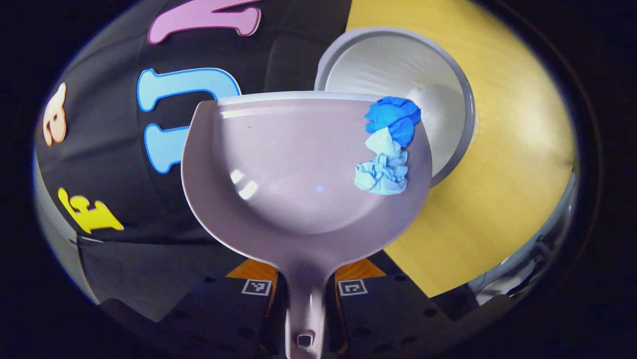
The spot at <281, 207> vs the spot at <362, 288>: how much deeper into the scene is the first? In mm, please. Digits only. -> 73
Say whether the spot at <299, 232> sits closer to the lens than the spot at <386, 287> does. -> No
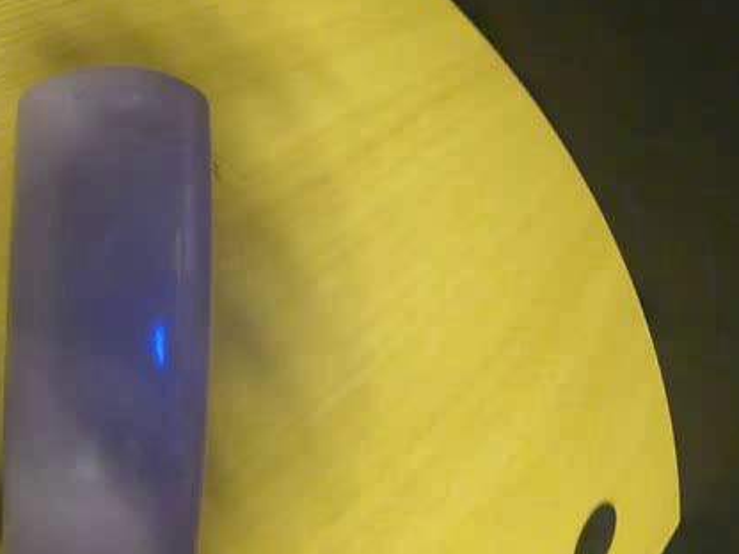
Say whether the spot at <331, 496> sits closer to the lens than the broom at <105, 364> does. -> No
